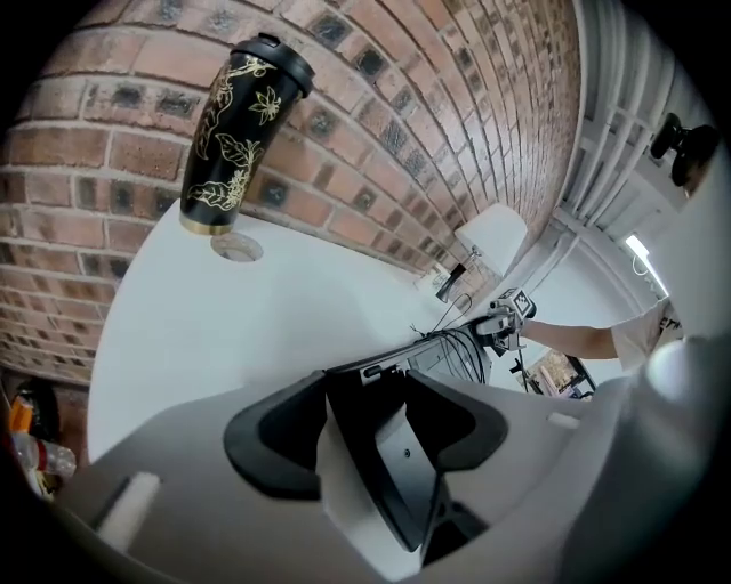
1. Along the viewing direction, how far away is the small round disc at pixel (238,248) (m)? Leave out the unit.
0.165
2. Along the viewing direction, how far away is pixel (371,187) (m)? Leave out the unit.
0.300
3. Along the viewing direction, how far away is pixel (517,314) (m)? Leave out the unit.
0.346
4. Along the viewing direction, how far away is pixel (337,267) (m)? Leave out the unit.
0.278
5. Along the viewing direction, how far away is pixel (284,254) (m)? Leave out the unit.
0.213
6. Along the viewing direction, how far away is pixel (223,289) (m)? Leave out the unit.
0.121
